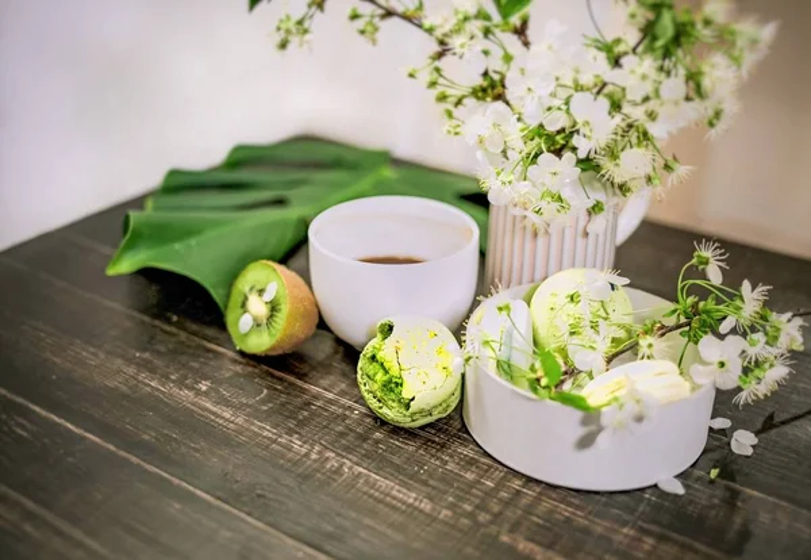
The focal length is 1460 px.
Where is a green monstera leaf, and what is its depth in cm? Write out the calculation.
Position in the image: (266, 206)
Opposite edges: (120, 244), (472, 179)
Apparent span = √((472 − 120)² + (244 − 179)²) = 358 px
Physical span ≈ 22.4 cm
Distance from the camera = focal length × physical span / apparent span = 1460 × 22.4 / 358 = 91.4 cm
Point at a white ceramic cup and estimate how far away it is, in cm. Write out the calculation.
Position in the image: (392, 282)
Opposite edges: (310, 273), (477, 253)
Apparent span = √((477 − 310)² + (273 − 253)²) = 168 px
Physical span ≈ 8.8 cm
Distance from the camera = focal length × physical span / apparent span = 1460 × 8.8 / 168 = 76.5 cm
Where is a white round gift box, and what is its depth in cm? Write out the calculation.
Position in the image: (576, 432)
Opposite edges: (465, 418), (706, 437)
Apparent span = √((706 − 465)² + (437 − 418)²) = 242 px
Physical span ≈ 11.2 cm
Distance from the camera = focal length × physical span / apparent span = 1460 × 11.2 / 242 = 67.6 cm
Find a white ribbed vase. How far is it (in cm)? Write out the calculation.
Position in the image: (545, 248)
Opposite edges: (487, 254), (637, 222)
Apparent span = √((637 − 487)² + (254 − 222)²) = 153 px
Physical span ≈ 8.1 cm
Distance from the camera = focal length × physical span / apparent span = 1460 × 8.1 / 153 = 77.3 cm
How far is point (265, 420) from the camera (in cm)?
72.8
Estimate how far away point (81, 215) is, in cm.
95.8
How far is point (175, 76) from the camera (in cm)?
99.2
